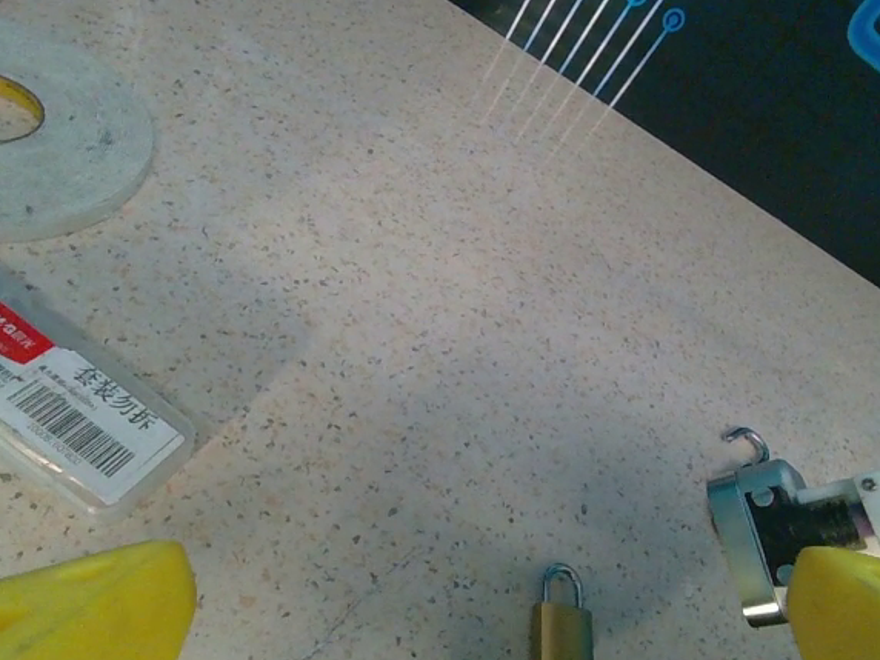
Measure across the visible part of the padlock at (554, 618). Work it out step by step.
True size: about 2.5 cm
Edge pixels: (531, 618), (591, 618)
Size in the image = 591 - 531 = 60 px
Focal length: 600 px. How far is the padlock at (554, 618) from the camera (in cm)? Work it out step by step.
Distance = focal length * true size / size in the image = 600 * 2.5 / 60 = 25.0 cm
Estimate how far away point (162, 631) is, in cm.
8.7
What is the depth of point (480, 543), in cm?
24.8
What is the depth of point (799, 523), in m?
0.148
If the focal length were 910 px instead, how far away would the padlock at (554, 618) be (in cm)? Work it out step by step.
Distance = focal length * true size / size in the image = 910 * 2.5 / 60 = 37.9 cm
